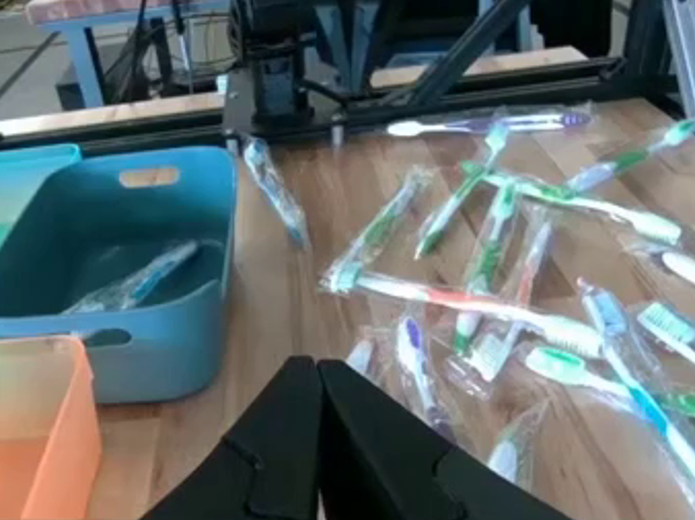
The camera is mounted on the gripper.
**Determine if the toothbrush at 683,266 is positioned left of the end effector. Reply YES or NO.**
NO

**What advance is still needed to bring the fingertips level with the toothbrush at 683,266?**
Approx. 12.1 inches.

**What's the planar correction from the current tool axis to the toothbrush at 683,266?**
10.4 inches right; 3.1 inches down.

